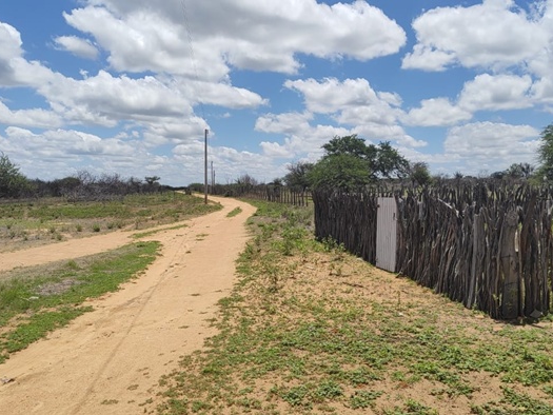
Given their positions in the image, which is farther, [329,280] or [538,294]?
[329,280]

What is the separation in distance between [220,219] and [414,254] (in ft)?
61.2

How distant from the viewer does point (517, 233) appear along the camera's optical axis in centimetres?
582

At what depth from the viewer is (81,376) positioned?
4764 millimetres

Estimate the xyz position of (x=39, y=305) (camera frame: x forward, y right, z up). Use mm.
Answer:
(7636, -3888, -1619)

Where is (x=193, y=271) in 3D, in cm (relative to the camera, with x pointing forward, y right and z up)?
(1072, -194, -149)

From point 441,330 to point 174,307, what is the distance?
424 centimetres

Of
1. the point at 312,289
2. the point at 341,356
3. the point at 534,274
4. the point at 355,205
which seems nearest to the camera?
the point at 341,356

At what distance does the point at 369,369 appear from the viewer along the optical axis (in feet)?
14.1

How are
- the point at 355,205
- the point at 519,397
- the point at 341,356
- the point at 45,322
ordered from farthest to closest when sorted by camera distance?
the point at 355,205
the point at 45,322
the point at 341,356
the point at 519,397

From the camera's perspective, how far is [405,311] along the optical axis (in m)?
6.15

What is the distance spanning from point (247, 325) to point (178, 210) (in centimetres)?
2902

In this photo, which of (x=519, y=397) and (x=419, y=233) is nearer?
(x=519, y=397)

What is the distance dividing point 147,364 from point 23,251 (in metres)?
11.9

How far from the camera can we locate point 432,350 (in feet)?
15.1

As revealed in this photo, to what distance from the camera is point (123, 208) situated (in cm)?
3599

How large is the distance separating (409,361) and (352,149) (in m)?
41.1

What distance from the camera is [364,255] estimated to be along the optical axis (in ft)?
35.5

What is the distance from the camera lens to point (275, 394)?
155 inches

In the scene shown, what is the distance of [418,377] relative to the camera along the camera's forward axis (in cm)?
402

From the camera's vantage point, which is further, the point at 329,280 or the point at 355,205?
the point at 355,205

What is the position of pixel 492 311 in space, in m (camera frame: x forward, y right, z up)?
(5.72, 2.76, -1.33)

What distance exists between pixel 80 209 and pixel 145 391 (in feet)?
107
